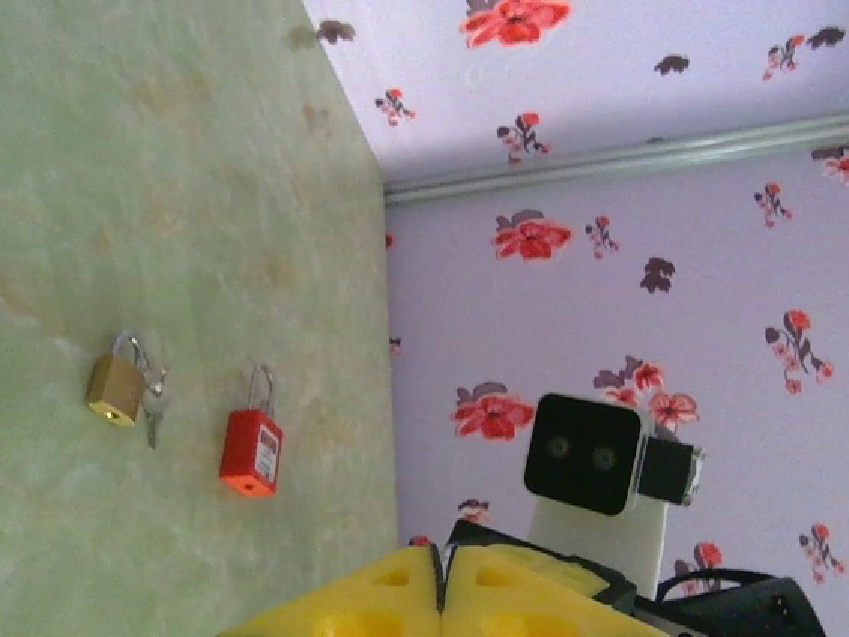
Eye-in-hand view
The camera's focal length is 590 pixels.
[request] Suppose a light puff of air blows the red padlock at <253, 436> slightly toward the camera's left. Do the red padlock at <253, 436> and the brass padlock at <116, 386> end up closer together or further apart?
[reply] Closer together
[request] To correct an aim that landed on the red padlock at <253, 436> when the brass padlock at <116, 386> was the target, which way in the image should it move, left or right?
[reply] Left
